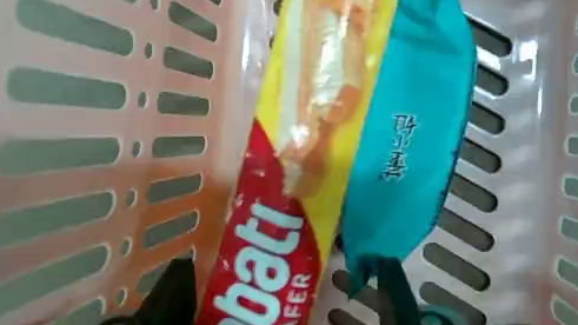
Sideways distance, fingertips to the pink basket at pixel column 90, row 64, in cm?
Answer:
5.1 cm to the left
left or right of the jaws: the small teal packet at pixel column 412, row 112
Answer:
Right
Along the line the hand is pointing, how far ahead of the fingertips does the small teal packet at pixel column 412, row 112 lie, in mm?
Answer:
17 mm
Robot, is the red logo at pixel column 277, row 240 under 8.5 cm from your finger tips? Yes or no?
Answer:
Yes
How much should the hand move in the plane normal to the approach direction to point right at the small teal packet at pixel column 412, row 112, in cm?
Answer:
4.4 cm to the right, then 5.3 cm up
